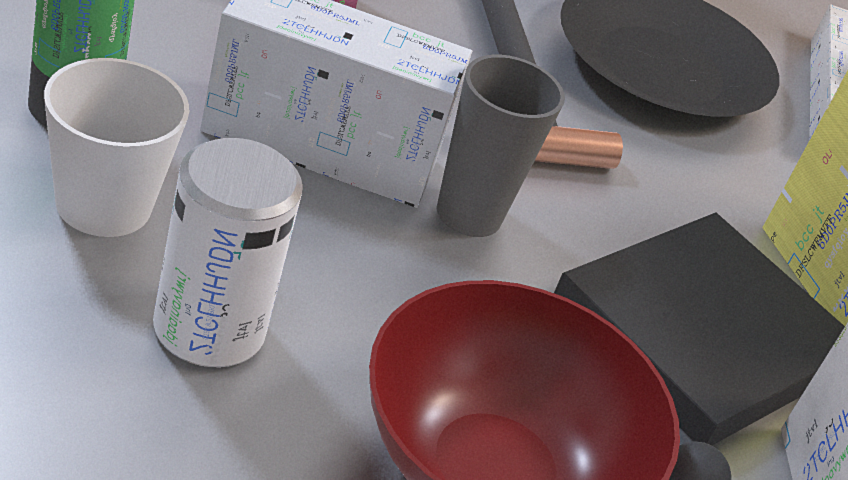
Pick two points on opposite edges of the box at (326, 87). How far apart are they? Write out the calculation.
True size ≈ 15.9 cm
Edge pixels: (215, 48), (446, 129)
Apparent size = √((446 − 215)² + (129 − 48)²) = 245 px
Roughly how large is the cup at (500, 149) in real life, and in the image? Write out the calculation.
True size ≈ 12.2 cm
Edge pixels: (482, 236), (520, 58)
Apparent size = √((520 − 482)² + (236 − 58)²) = 182 px
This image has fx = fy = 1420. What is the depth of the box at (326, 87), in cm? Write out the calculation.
Depth = focal length × true size / apparent size = 1420 × 15.9 / 245 = 92.2 cm
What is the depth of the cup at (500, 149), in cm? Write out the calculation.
Depth = focal length × true size / apparent size = 1420 × 12.2 / 182 = 95.2 cm
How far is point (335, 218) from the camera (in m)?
0.936
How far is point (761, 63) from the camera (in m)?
1.188
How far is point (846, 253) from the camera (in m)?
0.964
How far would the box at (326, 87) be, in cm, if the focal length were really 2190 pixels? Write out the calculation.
Depth = focal length × true size / apparent size = 2190 × 15.9 / 245 = 142.1 cm
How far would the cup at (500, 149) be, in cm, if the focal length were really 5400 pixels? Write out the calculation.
Depth = focal length × true size / apparent size = 5400 × 12.2 / 182 = 362.0 cm
